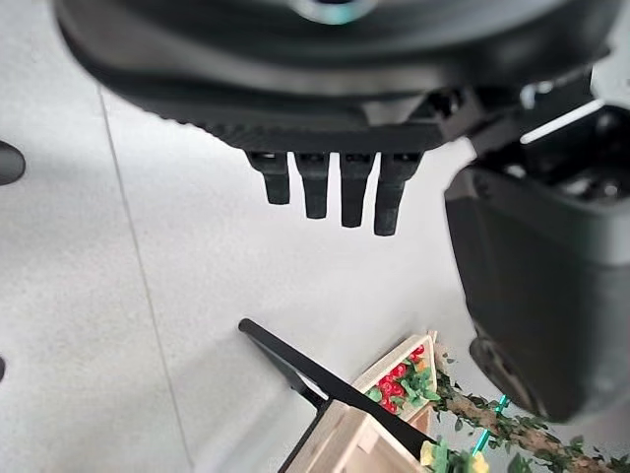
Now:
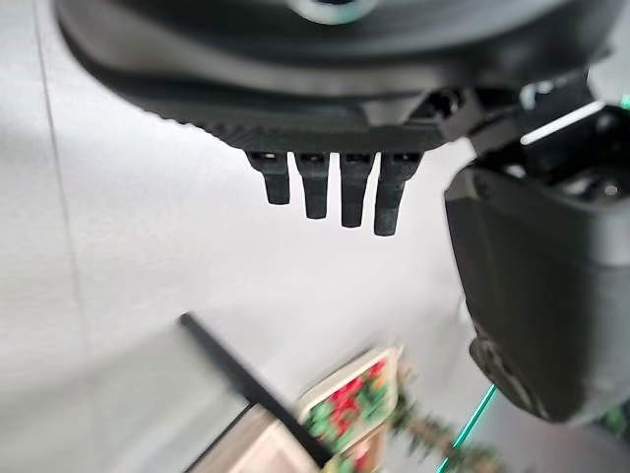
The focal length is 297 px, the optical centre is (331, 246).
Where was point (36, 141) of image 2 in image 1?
[103, 174]
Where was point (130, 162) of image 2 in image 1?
[185, 183]
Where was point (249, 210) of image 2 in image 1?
[290, 214]
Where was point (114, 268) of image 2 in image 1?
[180, 284]
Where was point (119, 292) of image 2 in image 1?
[186, 306]
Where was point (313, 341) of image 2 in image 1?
[355, 333]
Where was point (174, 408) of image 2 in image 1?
[241, 408]
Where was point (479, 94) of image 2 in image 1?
on the gripper
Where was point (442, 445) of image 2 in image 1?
[489, 417]
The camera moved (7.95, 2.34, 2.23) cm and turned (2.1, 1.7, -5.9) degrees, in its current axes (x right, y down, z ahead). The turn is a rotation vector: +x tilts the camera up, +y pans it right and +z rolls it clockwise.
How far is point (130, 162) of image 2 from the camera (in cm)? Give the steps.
Same point in image 1: (185, 183)
Lens distortion: small
Without the rotation = (185, 183) rotated by (-2.1, -1.7, 5.9) degrees = (182, 178)
Parallax in x = 182 - 130 = 52 px
Pixels from centre = 182 - 331 = -149 px
Depth = (focal length * move right - pixels from centre * move ahead) / parallax = (297 * 7.95 - (-149) * 2.23) / 52 = (2361.15 - (-332.27)) / 52 = 2693.42 / 52 = 51.8 cm
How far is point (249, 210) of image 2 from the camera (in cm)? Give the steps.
Same point in image 1: (290, 214)
Lens distortion: small
Without the rotation = (290, 214) rotated by (-2.1, -1.7, 5.9) degrees = (284, 220)
Parallax in x = 284 - 249 = 35 px
Pixels from centre = 284 - 331 = -47 px
Depth = (focal length * move right - pixels from centre * move ahead) / parallax = (297 * 7.95 - (-47) * 2.23) / 35 = (2361.15 - (-104.81)) / 35 = 2465.96 / 35 = 70.5 cm
